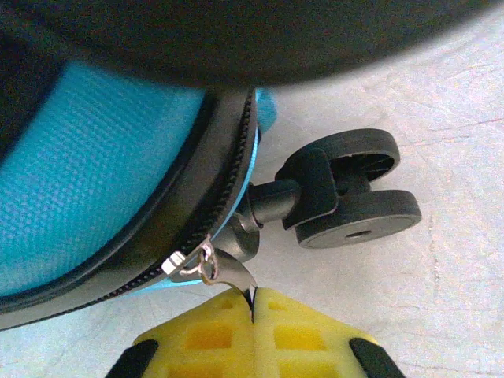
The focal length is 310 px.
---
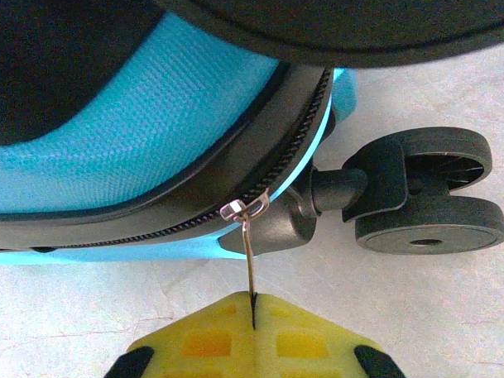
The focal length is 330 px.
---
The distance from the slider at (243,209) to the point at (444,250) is 11.4 centimeters.
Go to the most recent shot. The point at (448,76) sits 19.3 centimeters from the camera.
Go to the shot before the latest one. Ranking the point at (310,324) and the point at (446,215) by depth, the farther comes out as the point at (446,215).
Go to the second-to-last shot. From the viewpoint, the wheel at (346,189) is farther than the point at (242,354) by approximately 7.4 centimeters.
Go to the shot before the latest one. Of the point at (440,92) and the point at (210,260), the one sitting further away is the point at (440,92).
